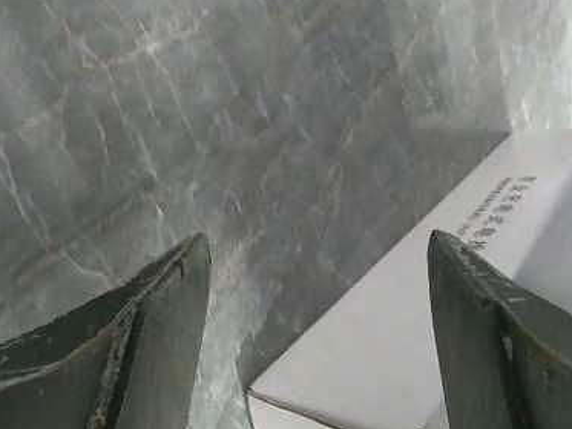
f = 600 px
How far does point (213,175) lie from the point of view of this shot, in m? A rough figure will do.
0.18 m.
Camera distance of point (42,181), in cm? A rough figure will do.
14 cm.
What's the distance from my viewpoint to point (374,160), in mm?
246 mm.
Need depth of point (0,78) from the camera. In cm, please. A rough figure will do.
13 cm.
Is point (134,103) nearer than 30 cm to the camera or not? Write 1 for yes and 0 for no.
1
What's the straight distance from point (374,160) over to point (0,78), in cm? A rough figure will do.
15 cm.
